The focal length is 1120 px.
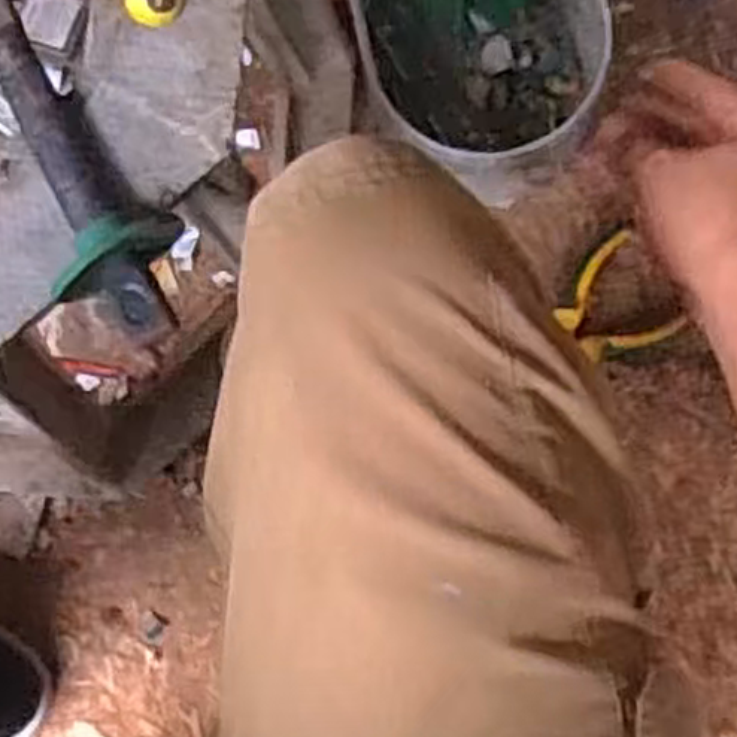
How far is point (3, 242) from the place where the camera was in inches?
19.33

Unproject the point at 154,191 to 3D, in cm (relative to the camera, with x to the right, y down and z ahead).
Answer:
(-9.7, -8.0, 49.9)

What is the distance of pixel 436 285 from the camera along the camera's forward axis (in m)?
0.385

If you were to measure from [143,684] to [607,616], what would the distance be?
543 millimetres

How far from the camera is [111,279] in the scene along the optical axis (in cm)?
48.5

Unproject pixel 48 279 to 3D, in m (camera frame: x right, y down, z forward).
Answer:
(-0.141, -0.039, 0.485)

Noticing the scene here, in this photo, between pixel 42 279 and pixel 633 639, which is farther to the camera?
pixel 42 279

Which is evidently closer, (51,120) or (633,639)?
(633,639)

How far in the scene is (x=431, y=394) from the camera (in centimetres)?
37.5

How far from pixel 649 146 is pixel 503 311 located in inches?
6.56

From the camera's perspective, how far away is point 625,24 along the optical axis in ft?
2.882

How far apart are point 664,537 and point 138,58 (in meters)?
0.540

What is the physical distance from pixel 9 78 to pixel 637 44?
540mm

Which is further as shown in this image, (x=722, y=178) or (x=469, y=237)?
(x=722, y=178)

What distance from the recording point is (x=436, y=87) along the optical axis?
0.842 metres

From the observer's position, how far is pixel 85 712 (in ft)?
2.712

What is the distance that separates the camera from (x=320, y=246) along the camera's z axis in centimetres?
39.2

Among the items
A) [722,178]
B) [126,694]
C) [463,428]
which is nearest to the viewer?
[463,428]

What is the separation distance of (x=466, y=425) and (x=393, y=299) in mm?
49

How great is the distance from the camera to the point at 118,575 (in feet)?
2.751

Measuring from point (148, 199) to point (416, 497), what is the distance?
0.210 metres

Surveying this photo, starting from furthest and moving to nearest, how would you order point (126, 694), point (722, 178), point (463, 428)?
point (126, 694)
point (722, 178)
point (463, 428)

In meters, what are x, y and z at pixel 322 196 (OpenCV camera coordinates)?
(-0.017, -0.061, 0.401)
